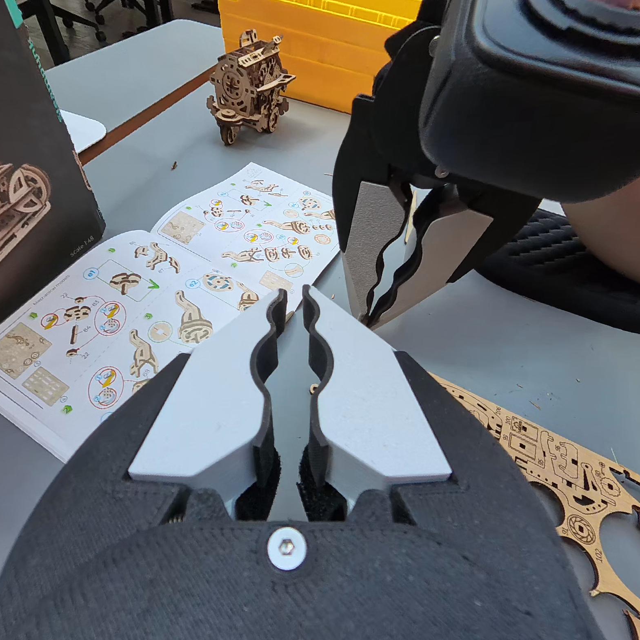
Input: How much extra depth does the spot at <235, 186> have over the spot at <361, 468>, in centimetres?
Output: around 25.5 cm
Input: What's the distance to the spot at <162, 246> from the camera position, in centimetres?
Output: around 24.4 cm
Input: How far away from the viewer does the spot at <17, 141> sit, in centimetres?
Output: around 16.6 cm
Input: Estimate the distance that separates the spot at <361, 468> and the spot at <35, 518>. Answer in centimetres.
Output: around 6.0 cm
Input: dist the spot at <202, 12> to the spot at <17, 141>, in centimetres?
Output: around 430.9 cm
Input: Pick the nearer of the spot at <286, 159> and the spot at <35, 518>.
Output: the spot at <35, 518>
Input: Between the spot at <286, 159> and the spot at <162, 246>, what's the distance, in centimetres?
Output: around 19.7 cm
